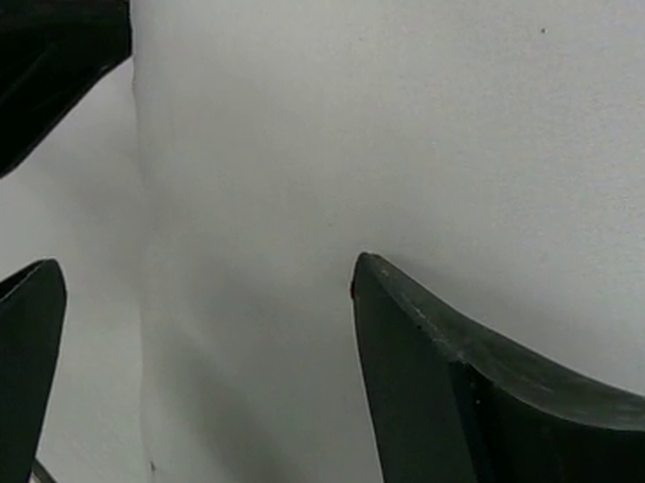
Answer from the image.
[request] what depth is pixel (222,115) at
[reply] I'd say 16 cm.
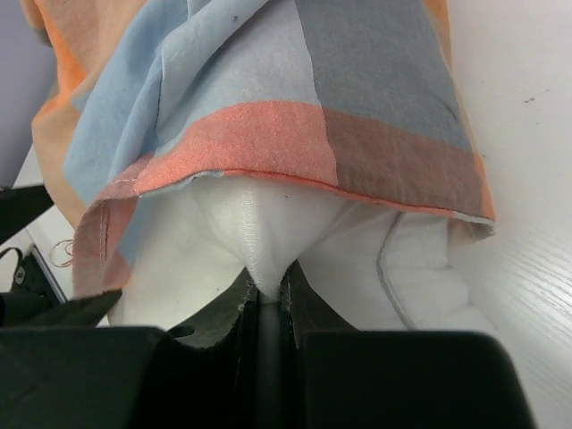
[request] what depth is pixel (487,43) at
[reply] I'd say 27 cm.
